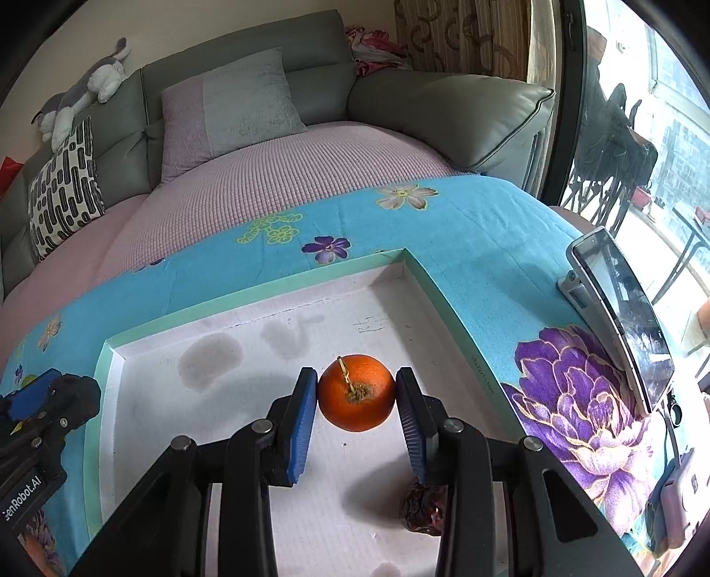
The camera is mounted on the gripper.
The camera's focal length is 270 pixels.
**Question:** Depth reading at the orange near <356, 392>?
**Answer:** 10.8 cm

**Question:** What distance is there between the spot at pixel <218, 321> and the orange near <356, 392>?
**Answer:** 15.1 cm

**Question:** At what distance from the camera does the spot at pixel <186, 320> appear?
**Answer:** 19.5 cm

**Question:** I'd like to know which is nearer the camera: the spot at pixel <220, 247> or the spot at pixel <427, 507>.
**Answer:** the spot at pixel <427, 507>

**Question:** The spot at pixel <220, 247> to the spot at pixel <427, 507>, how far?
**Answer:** 32.0 cm

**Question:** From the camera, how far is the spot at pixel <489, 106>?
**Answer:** 35.3 cm

